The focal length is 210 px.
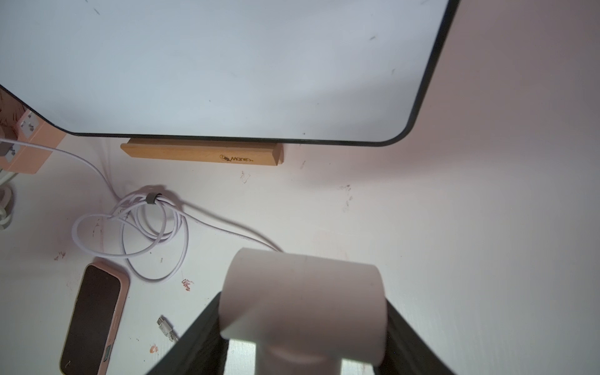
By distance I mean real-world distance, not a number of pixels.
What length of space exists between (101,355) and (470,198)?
49.2 centimetres

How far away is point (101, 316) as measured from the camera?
291 mm

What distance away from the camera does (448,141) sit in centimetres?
22.6

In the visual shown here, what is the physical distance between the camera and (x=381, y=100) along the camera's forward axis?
156 mm

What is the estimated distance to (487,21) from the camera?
0.227m

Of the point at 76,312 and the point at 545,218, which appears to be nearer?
the point at 545,218

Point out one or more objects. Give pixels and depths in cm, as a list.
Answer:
- white adapter block [302,285]: 7.9 cm

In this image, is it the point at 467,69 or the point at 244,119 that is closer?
the point at 244,119

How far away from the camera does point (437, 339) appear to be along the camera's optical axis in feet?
0.695

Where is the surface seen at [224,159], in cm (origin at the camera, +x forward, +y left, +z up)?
(22.7, 7.7, 2.5)

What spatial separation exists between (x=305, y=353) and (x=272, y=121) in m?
0.164

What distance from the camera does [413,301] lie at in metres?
0.220

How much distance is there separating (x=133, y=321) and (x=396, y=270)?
353 mm

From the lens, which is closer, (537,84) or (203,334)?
(203,334)

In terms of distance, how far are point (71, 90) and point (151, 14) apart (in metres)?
0.149

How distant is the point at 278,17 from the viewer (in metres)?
0.127

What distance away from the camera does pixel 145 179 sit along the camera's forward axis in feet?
1.024

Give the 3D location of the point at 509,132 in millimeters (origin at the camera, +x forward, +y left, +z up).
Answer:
(214, -218, 49)
